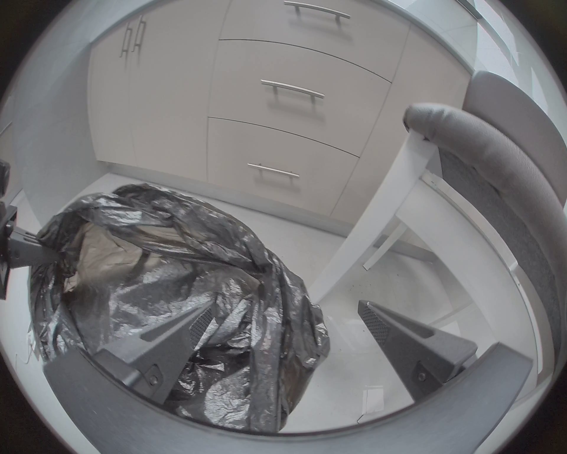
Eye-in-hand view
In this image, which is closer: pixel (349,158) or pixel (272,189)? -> Pixel (349,158).
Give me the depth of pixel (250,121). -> About 36.0 cm.
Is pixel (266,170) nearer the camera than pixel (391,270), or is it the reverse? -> Pixel (266,170).
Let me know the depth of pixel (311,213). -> About 58.5 cm.
